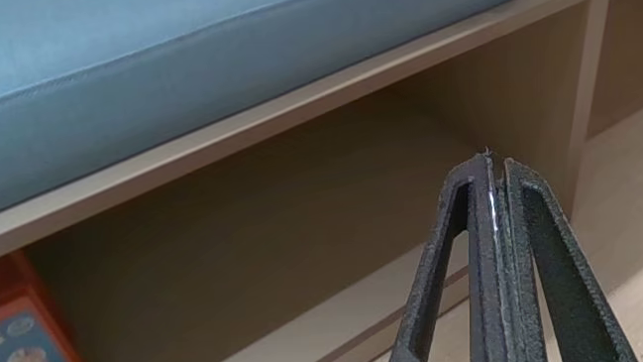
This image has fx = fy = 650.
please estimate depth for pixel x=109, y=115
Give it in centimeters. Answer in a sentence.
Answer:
From where the picture was taken, pixel x=109, y=115 is about 52.7 cm away.
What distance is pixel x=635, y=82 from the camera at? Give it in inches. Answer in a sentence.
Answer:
The distance between the lens and pixel x=635, y=82 is 50.0 in.
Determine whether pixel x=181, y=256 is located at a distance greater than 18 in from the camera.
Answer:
yes
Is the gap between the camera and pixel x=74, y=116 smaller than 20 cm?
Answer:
no
